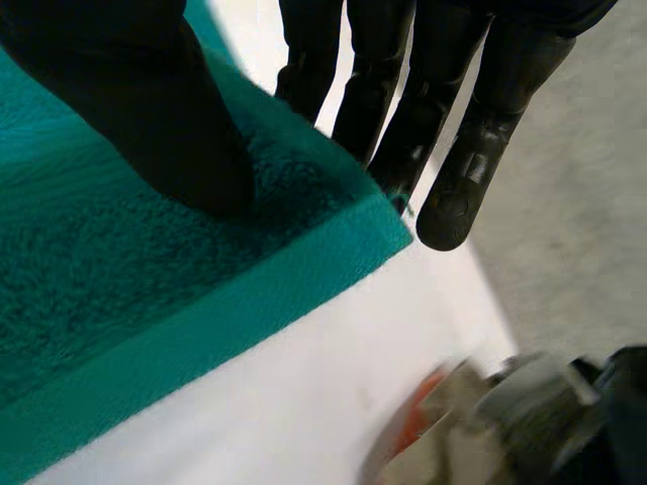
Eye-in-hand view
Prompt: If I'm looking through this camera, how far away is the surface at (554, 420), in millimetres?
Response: Approx. 217 millimetres.

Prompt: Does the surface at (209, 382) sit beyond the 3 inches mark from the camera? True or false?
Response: True.

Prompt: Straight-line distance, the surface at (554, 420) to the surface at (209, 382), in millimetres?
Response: Approx. 188 millimetres.

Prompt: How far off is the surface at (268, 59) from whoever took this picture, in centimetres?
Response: Approx. 34.9 centimetres.

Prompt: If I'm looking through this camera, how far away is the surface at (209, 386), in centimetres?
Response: Approx. 19.9 centimetres.

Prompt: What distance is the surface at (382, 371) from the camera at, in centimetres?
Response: Approx. 31.0 centimetres.

